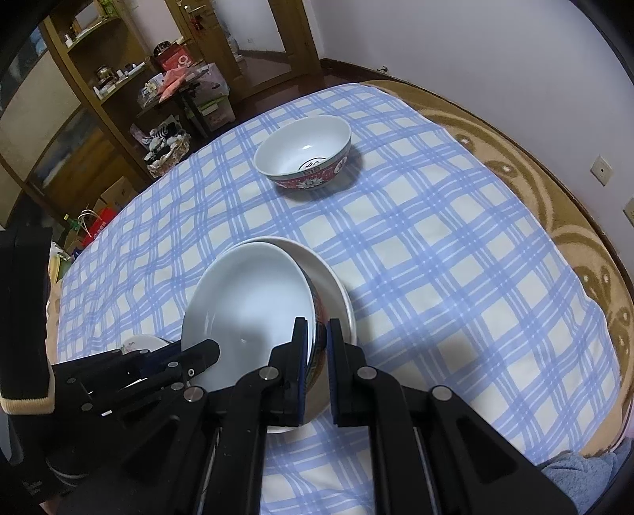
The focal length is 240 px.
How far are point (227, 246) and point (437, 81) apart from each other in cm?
131.4

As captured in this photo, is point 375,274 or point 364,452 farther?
point 375,274

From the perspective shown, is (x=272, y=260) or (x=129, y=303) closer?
(x=272, y=260)

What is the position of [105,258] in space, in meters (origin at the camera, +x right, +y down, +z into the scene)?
(-0.426, -0.008, 0.359)

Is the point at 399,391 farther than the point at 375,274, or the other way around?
the point at 375,274

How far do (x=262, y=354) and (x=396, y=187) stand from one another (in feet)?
0.691

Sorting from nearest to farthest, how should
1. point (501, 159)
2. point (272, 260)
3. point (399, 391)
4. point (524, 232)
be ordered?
point (399, 391)
point (272, 260)
point (524, 232)
point (501, 159)

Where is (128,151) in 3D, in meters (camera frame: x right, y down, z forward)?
(-1.029, -0.613, 0.943)

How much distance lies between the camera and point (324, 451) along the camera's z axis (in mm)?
155

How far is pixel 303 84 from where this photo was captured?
5.040ft

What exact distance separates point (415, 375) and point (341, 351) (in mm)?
108

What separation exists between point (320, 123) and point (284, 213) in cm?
12.5

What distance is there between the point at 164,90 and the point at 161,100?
61 millimetres

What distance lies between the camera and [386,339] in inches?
7.18

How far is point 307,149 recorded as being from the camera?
0.963ft

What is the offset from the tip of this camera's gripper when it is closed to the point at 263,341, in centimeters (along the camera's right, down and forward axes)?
(-3.8, 1.9, 3.4)

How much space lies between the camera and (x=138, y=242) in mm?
334

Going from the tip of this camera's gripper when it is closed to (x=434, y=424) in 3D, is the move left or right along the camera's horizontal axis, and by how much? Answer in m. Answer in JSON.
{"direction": "right", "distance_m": 0.033}

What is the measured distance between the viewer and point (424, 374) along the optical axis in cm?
16.0

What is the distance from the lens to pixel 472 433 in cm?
4.5

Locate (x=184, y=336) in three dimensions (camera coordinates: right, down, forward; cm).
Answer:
(-9.2, 5.2, 14.9)

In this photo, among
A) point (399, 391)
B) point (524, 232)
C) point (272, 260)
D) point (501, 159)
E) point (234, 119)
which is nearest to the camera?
point (399, 391)

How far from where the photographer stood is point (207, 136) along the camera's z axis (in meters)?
1.276

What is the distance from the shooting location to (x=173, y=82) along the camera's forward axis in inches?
28.92

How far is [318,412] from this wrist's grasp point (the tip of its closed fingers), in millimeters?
60

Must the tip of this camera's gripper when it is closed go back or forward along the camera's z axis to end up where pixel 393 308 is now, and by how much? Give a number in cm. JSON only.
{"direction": "forward", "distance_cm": 6.4}

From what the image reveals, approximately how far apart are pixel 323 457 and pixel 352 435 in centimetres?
3.1
